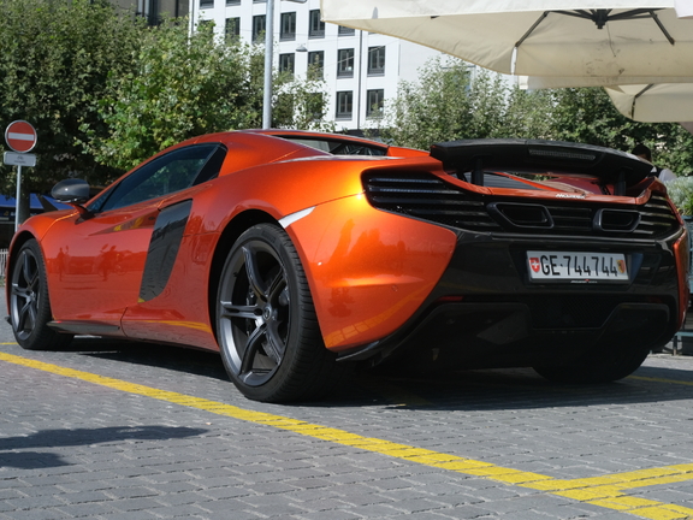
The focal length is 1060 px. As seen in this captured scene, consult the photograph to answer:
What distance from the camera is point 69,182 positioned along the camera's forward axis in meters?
6.94

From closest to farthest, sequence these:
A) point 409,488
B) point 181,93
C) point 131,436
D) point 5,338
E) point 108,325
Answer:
point 409,488 < point 131,436 < point 108,325 < point 5,338 < point 181,93

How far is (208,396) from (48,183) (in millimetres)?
25913

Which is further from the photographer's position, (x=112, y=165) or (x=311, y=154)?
(x=112, y=165)

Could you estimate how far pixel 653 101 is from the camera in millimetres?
10931

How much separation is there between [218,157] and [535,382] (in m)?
2.19

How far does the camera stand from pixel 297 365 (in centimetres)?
459

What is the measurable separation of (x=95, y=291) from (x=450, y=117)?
38263mm

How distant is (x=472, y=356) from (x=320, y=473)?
4.95ft

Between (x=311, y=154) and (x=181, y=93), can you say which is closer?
(x=311, y=154)

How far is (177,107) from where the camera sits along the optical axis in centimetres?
2369

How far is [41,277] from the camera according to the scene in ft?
22.9

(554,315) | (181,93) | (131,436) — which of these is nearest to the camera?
(131,436)

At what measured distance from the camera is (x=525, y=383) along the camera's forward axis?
5945mm

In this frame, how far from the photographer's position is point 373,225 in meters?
4.35

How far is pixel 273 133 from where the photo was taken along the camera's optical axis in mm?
5728

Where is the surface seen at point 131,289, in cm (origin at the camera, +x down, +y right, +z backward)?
(16, -119, -590)

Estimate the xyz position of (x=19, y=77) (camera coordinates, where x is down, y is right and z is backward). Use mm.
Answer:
(-4814, -8626, -28055)

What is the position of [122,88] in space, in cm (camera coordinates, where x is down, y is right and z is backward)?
(-427, -558, -2643)

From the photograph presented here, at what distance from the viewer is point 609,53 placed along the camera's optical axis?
9.15 metres

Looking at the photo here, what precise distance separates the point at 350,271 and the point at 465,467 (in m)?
1.15

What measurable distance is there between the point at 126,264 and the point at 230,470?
2.76 meters
